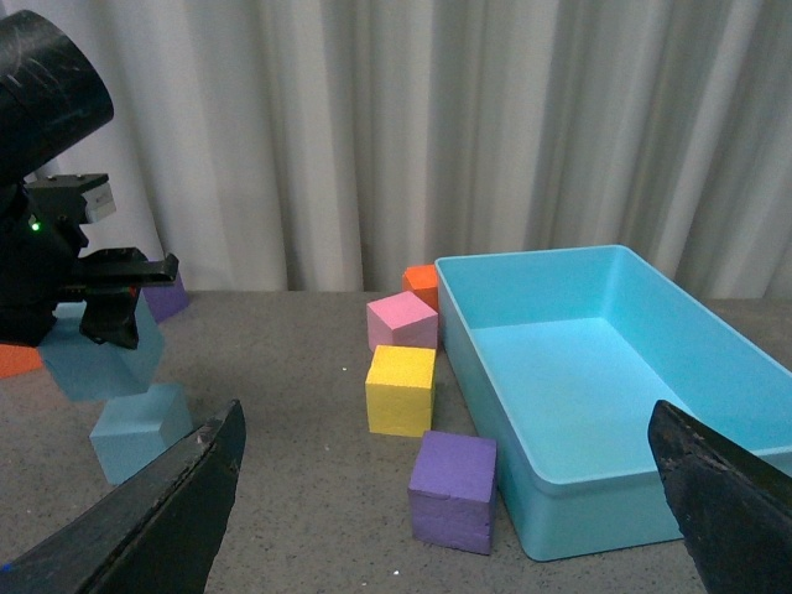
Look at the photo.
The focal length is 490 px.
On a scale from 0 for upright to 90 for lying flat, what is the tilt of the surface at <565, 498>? About 9°
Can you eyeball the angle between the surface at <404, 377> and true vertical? About 86°
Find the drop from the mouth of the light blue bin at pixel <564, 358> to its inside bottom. About 0.10 m
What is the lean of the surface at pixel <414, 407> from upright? About 2°
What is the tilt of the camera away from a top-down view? About 60°
